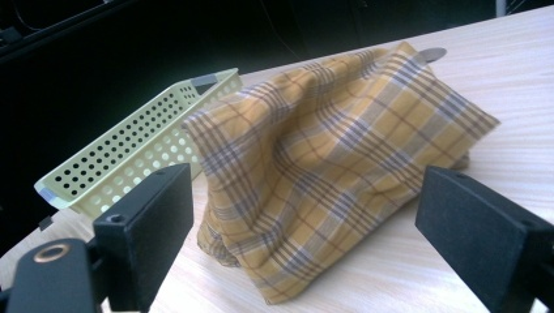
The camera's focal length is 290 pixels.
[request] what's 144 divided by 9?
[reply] 16
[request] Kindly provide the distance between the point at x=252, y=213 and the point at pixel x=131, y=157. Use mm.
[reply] 224
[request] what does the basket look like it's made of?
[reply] It looks like it's made of plastic.
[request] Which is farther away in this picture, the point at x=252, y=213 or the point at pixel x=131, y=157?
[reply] point at pixel x=131, y=157
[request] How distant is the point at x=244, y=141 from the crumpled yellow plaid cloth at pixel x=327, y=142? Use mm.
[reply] 59
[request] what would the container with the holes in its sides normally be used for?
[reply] holding or storing small items
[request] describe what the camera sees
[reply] A crumpled yellow plaid cloth lies on a light wood-grain table between two dark gripper fingers, with a pale perforated basket behind it to the left.
